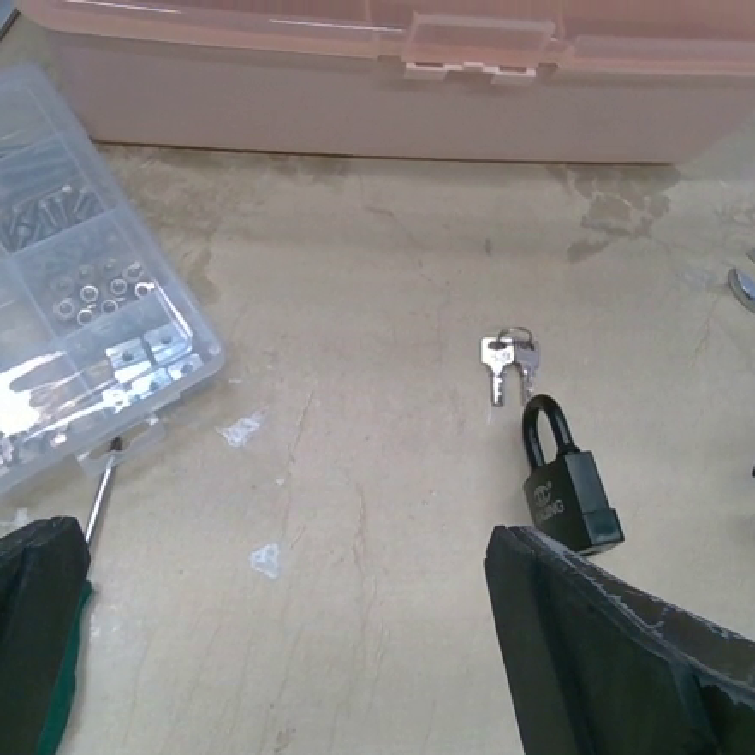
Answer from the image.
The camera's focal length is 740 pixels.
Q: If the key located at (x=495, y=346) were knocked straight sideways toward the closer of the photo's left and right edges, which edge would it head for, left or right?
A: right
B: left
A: A
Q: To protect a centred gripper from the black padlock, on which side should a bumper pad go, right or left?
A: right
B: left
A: A
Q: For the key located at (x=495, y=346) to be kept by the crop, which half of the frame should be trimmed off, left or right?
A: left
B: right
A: A
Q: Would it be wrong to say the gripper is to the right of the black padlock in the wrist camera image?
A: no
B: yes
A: B
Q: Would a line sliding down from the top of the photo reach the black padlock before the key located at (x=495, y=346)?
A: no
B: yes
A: A
